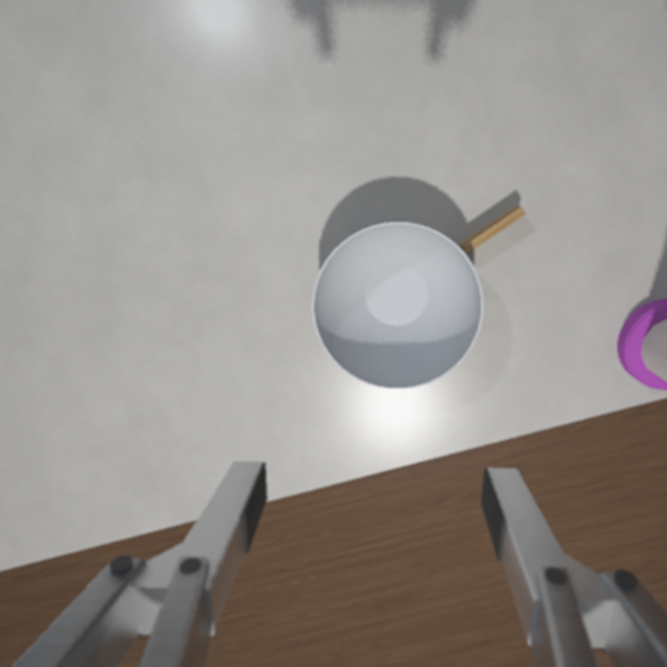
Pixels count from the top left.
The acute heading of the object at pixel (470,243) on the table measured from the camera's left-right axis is 36 deg.
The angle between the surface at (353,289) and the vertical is 46 deg.
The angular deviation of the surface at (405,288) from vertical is 90 deg.
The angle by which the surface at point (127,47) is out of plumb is 90 deg.
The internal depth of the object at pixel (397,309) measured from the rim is 2.7 inches.
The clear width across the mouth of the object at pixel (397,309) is 5.7 inches.
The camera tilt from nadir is 16 deg.
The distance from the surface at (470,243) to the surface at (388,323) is 4.5 inches.
